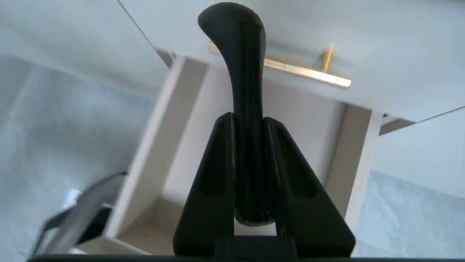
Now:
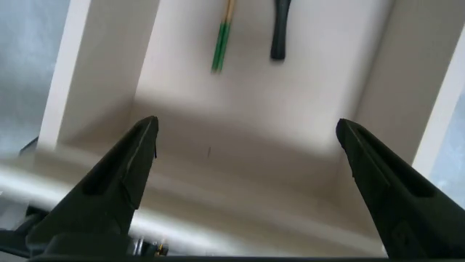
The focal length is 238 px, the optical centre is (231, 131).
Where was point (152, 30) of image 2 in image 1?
[179, 152]
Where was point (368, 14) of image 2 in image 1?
[327, 146]
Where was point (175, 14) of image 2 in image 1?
[195, 142]
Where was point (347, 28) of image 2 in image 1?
[313, 155]
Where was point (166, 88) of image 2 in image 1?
[185, 191]
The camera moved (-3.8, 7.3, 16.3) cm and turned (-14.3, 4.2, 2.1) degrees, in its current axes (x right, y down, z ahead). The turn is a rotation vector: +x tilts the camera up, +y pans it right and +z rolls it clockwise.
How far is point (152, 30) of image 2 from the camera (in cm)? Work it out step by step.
Match in image 1: (179, 152)
Lens distortion: small
Without the rotation = (179, 152) rotated by (14.3, -4.2, -2.1) degrees = (160, 94)
Disparity in y = 94 - 30 = 64 px
Pixels from centre = 94 - 131 = -37 px
Depth = (focal length · move down - pixels from centre · move ahead) / disparity = (238 · 7.3 - (-37) · 16.3) / 64 = (1737.4 - (-603.1)) / 64 = 2340.5 / 64 = 36.6 cm
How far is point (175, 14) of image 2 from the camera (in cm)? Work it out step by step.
Match in image 1: (195, 142)
Lens distortion: small
Without the rotation = (195, 142) rotated by (14.3, -4.2, -2.1) degrees = (175, 83)
Disparity in y = 83 - 14 = 69 px
Pixels from centre = 83 - 131 = -48 px
Depth = (focal length · move down - pixels from centre · move ahead) / disparity = (238 · 7.3 - (-48) · 16.3) / 69 = (1737.4 - (-782.4)) / 69 = 2519.8 / 69 = 36.5 cm
